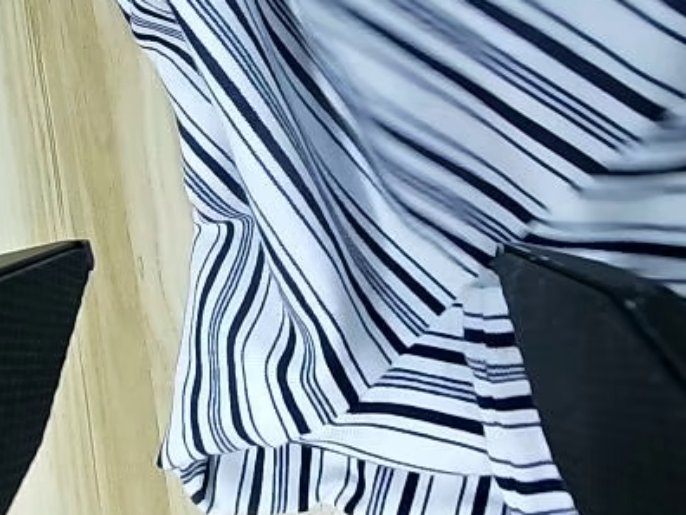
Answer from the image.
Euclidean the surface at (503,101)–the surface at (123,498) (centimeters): 19.6
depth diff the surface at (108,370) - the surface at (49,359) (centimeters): 12.6
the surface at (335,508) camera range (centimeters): 16.8
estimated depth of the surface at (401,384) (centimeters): 15.4
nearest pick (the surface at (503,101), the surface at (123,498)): surface at (503,101)
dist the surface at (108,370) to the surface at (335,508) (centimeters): 10.5
